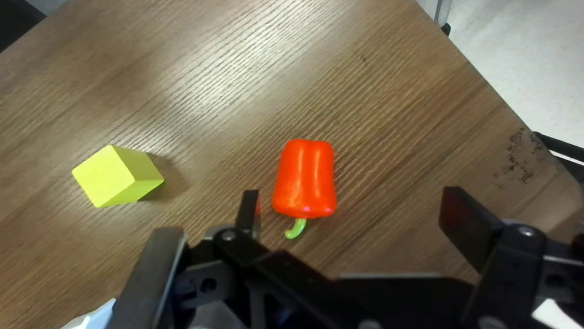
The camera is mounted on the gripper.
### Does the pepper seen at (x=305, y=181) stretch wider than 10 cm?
no

